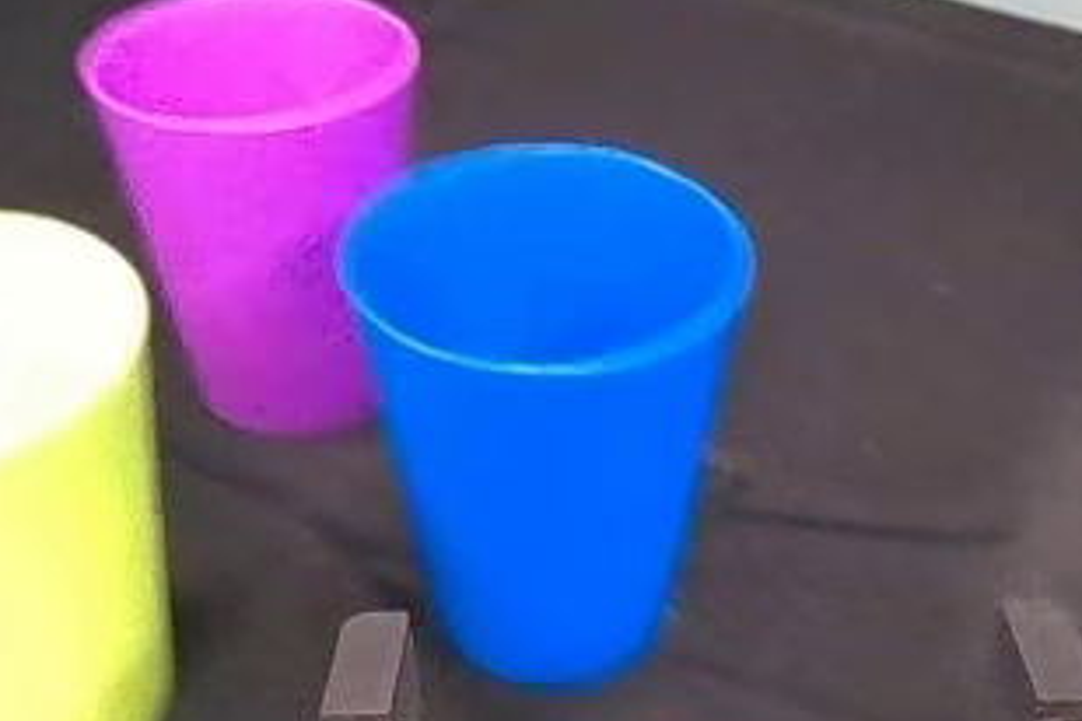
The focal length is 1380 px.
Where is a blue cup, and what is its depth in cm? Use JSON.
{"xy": [541, 386], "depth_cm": 19.3}
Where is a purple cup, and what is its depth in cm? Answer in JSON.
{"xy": [257, 190], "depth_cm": 25.3}
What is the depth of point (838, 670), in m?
0.255
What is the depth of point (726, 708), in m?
0.247
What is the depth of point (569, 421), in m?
0.198
